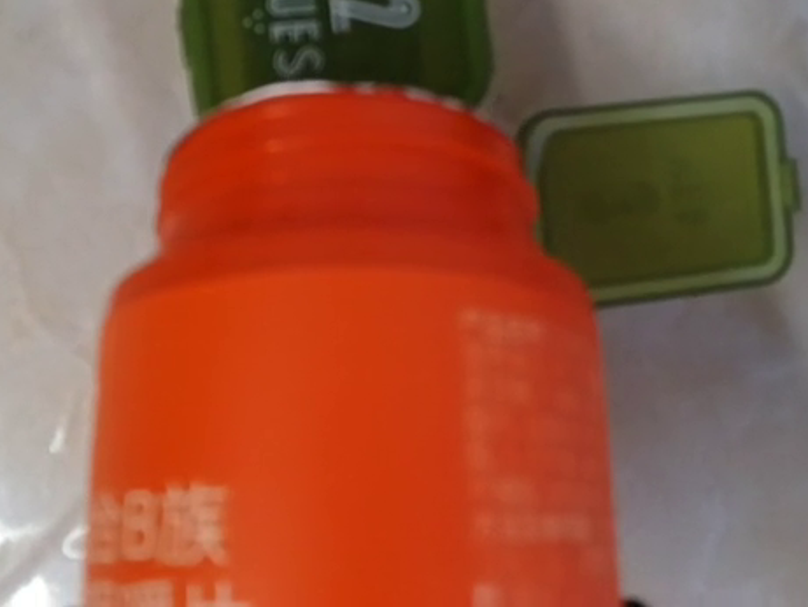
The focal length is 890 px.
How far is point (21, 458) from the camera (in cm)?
14.1
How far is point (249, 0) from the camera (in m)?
0.115
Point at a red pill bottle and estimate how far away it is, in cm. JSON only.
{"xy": [353, 379], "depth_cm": 6.9}
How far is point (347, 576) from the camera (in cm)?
6.5
